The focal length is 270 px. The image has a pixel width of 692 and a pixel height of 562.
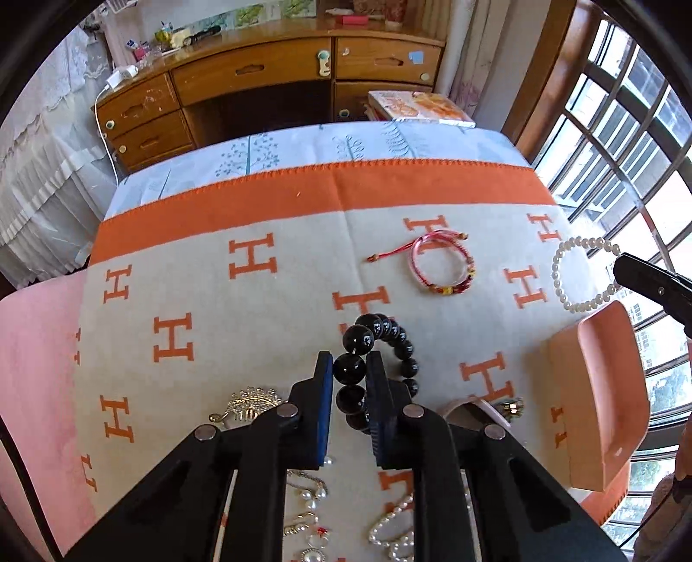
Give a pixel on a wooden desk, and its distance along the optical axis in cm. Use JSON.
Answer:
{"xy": [259, 86], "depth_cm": 59.8}

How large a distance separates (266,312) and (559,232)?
369 mm

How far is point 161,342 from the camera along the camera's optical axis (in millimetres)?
199

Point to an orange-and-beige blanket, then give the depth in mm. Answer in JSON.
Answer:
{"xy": [216, 303], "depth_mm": 216}

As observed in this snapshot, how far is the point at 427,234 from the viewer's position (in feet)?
0.796

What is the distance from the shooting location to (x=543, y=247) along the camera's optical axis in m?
0.251

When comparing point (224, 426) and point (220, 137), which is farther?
point (220, 137)

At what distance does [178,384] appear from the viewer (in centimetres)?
18.5

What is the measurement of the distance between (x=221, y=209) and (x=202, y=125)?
0.770 m

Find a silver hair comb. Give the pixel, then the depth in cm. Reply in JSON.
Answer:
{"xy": [251, 404], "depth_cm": 18.2}

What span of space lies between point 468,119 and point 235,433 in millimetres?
775

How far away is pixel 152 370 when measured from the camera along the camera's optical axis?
7.41 inches

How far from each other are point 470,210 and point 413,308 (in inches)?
5.62

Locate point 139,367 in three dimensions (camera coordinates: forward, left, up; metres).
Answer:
(0.188, 0.192, -0.070)

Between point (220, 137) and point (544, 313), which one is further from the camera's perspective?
point (220, 137)

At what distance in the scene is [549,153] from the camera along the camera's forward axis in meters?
0.573

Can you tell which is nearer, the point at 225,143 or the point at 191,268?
the point at 191,268

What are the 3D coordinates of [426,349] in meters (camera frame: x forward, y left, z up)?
(0.205, -0.066, -0.045)

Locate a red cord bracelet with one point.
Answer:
(441,268)

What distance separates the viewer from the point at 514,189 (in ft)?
0.939

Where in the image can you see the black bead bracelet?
(389, 337)

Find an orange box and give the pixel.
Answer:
(601, 398)

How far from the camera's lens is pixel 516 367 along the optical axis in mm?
198
